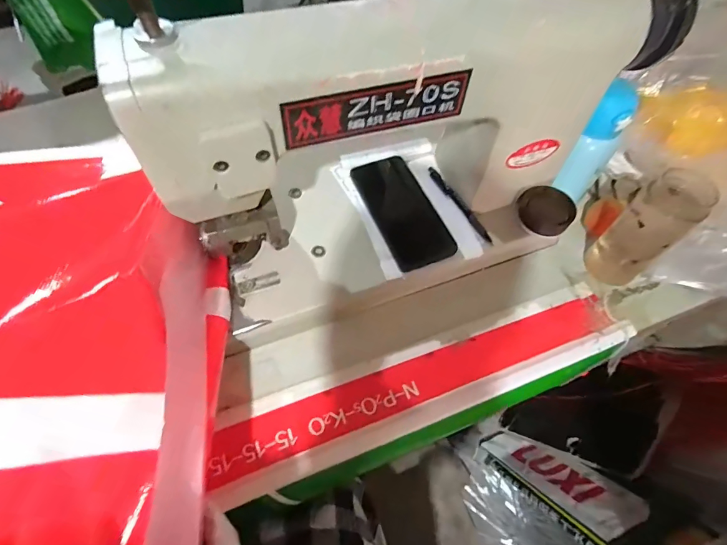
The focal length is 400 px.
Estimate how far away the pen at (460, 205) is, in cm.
52.8
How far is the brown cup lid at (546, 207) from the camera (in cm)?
52.4
